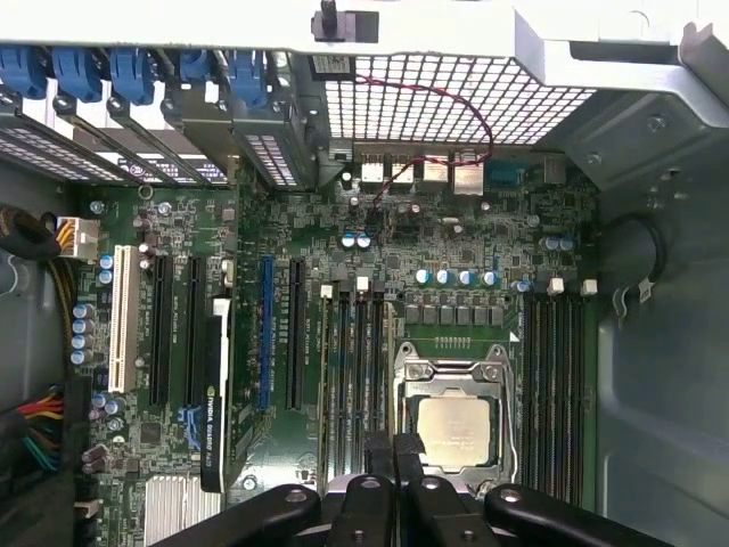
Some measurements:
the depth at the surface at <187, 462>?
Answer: 27.1cm
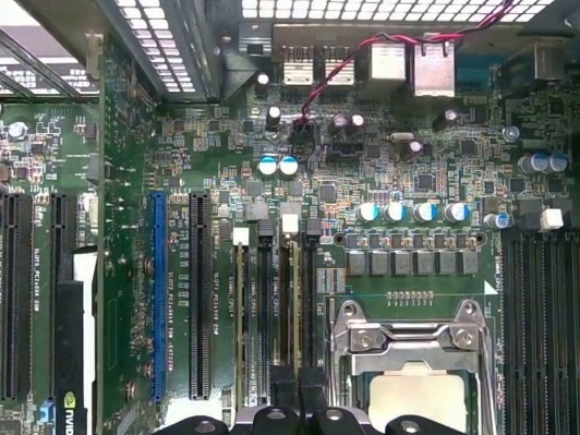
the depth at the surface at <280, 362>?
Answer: 19.1cm
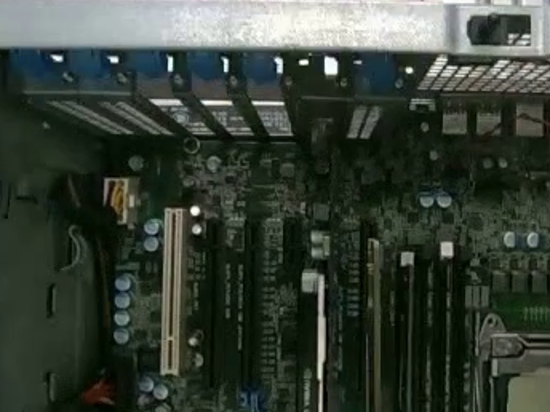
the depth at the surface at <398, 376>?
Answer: 33.2cm
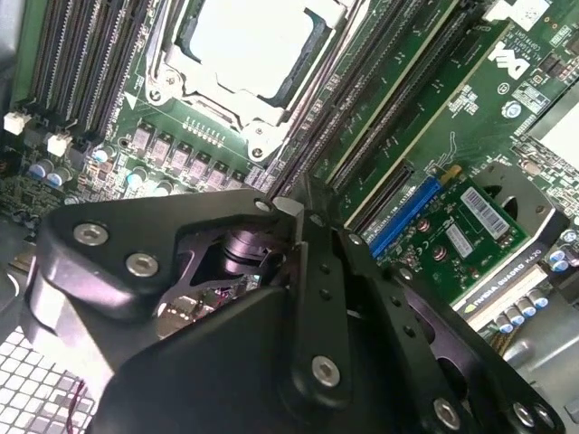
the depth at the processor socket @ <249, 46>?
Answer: 15.3cm
